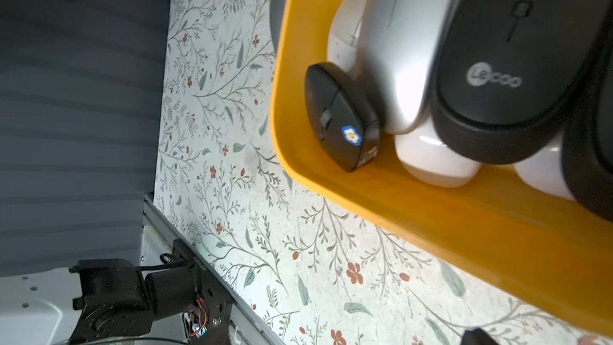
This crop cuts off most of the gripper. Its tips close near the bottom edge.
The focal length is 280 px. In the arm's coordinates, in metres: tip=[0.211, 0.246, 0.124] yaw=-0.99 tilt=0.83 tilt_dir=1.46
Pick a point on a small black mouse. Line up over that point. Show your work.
Small black mouse: at (340, 117)
Going straight down, the gripper lands at: (463, 271)
Gap right in the image: about -0.040 m
Gap up in the image: about 0.087 m
Image right, in the arm's axes = (cos(yaw), sin(yaw)) = (cos(-0.99), sin(-0.99)) = (0.549, -0.836)
Image up, in the arm's axes = (-sin(yaw), cos(yaw)) = (0.836, 0.549)
Move = gap right * image right + gap up * image up = -0.040 * (0.549, -0.836) + 0.087 * (0.836, 0.549) = (0.051, 0.081) m
New position = tip + move = (0.211, 0.246) + (0.051, 0.081) = (0.262, 0.327) m
Length of the move = sqrt(0.051^2 + 0.081^2) = 0.096 m
Lined up before the move (within 0.02 m)? 0.096 >= 0.02, so no
